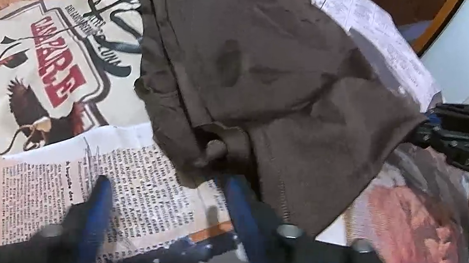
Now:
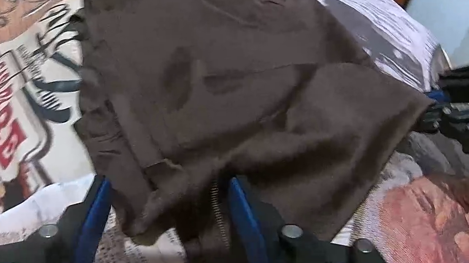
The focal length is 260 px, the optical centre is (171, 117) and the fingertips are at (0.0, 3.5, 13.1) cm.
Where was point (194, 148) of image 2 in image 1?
[238, 118]
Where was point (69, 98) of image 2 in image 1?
[129, 58]
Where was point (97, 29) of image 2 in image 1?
[162, 8]
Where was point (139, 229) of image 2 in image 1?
[186, 172]
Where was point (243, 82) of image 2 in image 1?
[281, 77]
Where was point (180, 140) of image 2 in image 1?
[228, 110]
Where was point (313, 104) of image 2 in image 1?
[333, 103]
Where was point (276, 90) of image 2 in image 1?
[305, 88]
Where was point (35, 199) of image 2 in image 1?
[85, 137]
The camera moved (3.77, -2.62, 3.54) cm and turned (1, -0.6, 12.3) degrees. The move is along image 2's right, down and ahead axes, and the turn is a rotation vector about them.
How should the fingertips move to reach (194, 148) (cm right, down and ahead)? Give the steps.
In image 1: (238, 118)
Lens distortion: small
Without the rotation = (238, 118) rotated by (-1, 0.6, -12.3) degrees = (240, 108)
Shift in x = 240 - 194 = 46 px
Pixels from centre = 240 - 171 = 69 px
Depth = (focal length * move right - pixels from centre * move ahead) / shift = (260 * 3.77 - 69 * 3.54) / 46 = (980.2 - 244.26) / 46 = 735.94 / 46 = 16.0 cm
Right of the camera = (x - centre x) * depth / focal length = (194 - 171) * 16.0 / 260 = 1.4 cm
Down from the camera = (y - centre y) * depth / focal length = (148 - 117) * 16.0 / 260 = 1.9 cm
Offset = (right, down, depth) - fingertips = (1.4, 1.9, 16.0) - (0.0, 3.5, 13.1) = (1.4, -1.6, 2.9) cm
Between the fingers? no
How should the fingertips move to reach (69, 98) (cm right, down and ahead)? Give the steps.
In image 1: (129, 58)
Lens distortion: too large to triangulate
Depth ~ 20.4 cm
Right of the camera ~ -8.4 cm
Down from the camera ~ -1.5 cm
Offset = (right, down, depth) - fingertips = (-8.4, -1.5, 20.4) - (0.0, 3.5, 13.1) = (-8.4, -5.0, 7.3) cm
Between the fingers? no
